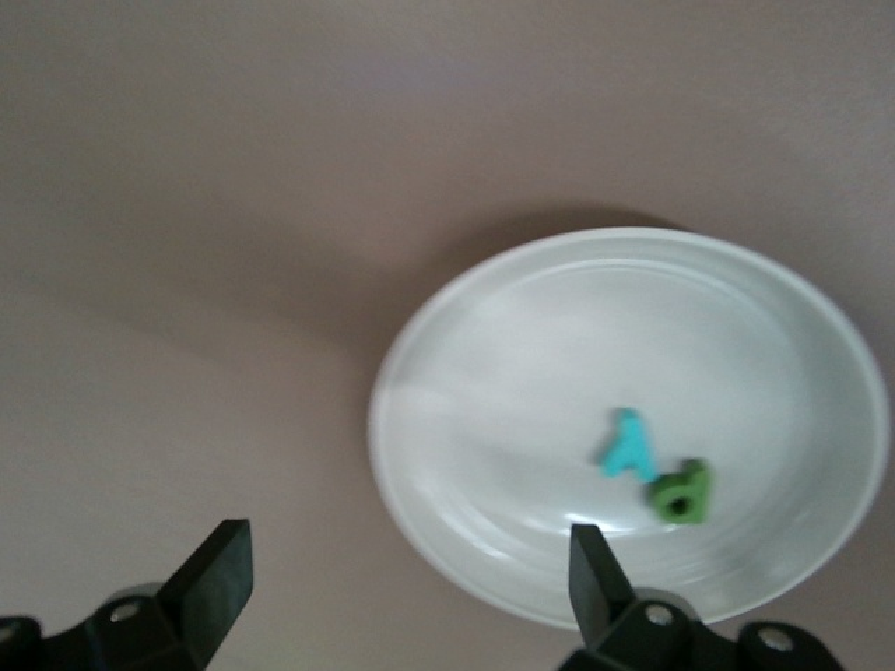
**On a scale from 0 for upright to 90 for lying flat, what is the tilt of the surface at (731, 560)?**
59 degrees

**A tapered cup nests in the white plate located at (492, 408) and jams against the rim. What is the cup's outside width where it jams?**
0.189 m

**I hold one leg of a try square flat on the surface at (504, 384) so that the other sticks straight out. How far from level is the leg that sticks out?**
85 degrees

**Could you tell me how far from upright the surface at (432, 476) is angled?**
66 degrees

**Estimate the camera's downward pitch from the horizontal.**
64 degrees

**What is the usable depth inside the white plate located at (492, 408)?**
0.020 m

